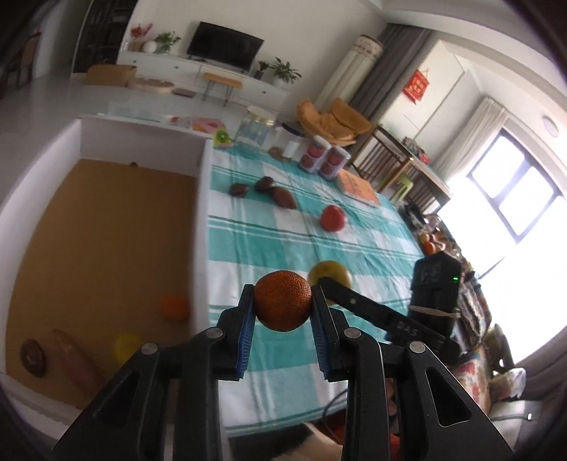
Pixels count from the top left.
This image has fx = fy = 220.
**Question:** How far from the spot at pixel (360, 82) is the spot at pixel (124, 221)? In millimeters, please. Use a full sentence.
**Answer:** A string stretched from the spot at pixel (124, 221) to the spot at pixel (360, 82) would measure 3120 millimeters.

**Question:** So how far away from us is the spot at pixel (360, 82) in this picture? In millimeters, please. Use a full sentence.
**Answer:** The picture puts the spot at pixel (360, 82) at a depth of 2264 millimeters.

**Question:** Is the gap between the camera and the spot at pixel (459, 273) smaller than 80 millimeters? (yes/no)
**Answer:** No.

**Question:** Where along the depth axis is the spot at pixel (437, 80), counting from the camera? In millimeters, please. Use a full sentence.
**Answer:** The range from the camera to the spot at pixel (437, 80) is 1787 millimeters.

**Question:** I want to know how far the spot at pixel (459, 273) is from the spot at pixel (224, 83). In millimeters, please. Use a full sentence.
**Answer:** The estimated distance from the spot at pixel (224, 83) to the spot at pixel (459, 273) is 2662 millimeters.

